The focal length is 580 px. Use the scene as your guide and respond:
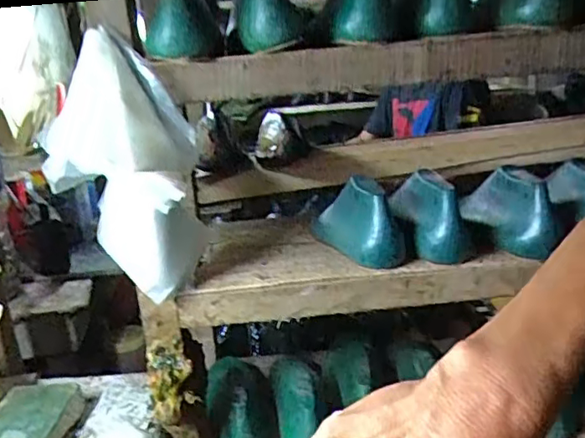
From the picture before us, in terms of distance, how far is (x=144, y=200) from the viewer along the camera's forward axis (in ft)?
2.00

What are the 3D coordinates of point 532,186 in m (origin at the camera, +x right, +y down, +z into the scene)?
(0.272, -0.037, 0.652)

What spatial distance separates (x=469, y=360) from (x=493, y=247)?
0.41 metres

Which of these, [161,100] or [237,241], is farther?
[237,241]

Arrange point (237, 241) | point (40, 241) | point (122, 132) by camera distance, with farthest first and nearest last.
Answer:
point (40, 241)
point (237, 241)
point (122, 132)

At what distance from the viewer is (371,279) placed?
66.4cm

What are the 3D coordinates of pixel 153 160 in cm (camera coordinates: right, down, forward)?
(-13.9, -5.8, 57.6)

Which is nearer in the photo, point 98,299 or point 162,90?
point 162,90

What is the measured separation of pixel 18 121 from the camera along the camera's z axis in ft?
5.10

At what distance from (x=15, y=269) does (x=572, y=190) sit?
921 mm

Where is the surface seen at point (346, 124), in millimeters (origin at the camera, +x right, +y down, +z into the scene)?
(217, -376, 2300)

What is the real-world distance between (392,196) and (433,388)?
45.0 centimetres

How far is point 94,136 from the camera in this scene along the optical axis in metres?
0.58

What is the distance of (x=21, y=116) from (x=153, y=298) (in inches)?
44.56

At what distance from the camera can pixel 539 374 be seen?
0.920ft

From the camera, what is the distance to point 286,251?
808 mm

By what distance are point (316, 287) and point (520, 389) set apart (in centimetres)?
39.0

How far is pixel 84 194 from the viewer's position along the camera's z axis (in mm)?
1333

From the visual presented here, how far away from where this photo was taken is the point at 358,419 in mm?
296

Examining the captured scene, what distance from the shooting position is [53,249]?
43.73 inches

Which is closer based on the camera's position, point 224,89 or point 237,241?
point 224,89

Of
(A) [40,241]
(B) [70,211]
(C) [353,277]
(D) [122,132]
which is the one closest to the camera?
(D) [122,132]

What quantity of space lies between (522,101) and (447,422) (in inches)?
61.87
